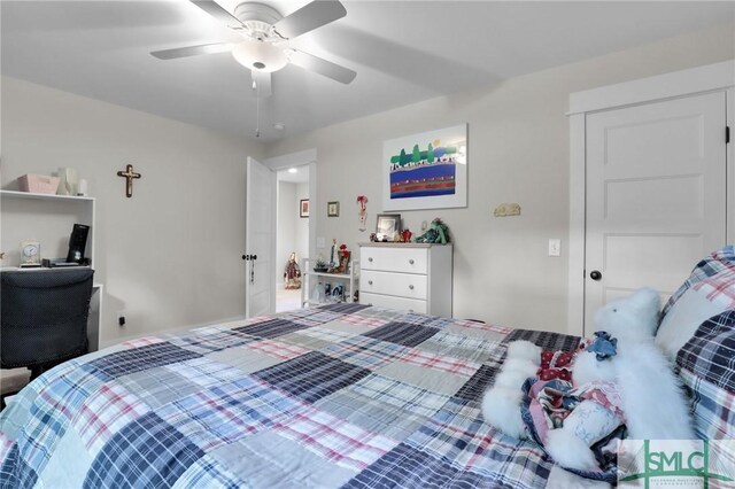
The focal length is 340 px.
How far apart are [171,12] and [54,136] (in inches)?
77.1

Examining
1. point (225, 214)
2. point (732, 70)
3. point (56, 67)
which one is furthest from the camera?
point (225, 214)

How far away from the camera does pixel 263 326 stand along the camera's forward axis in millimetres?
1595

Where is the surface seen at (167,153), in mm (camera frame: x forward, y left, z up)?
(3611, 2145, 977)

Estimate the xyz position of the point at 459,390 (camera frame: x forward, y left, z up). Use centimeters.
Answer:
(97, -27, -42)

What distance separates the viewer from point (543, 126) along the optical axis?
2.50 meters

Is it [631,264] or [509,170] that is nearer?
[631,264]

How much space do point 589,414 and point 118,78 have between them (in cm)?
354

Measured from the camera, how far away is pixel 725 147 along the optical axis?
1.95 metres

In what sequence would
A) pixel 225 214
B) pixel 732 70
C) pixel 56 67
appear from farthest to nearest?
pixel 225 214, pixel 56 67, pixel 732 70

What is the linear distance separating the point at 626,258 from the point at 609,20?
145 centimetres

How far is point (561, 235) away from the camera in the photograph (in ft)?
8.02

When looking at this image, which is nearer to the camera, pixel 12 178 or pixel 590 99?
pixel 590 99

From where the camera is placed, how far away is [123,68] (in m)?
2.51

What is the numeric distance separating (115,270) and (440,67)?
3.45 m

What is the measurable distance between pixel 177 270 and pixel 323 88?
2.50 meters

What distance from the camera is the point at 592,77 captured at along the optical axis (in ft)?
7.62

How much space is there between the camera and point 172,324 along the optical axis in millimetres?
3668

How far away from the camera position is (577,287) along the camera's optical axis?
7.81 ft

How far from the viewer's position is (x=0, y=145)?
8.75 feet

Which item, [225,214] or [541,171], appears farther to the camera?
[225,214]

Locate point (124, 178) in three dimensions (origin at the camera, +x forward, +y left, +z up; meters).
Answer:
(3.33, 2.40, 0.65)

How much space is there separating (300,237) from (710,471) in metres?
7.19
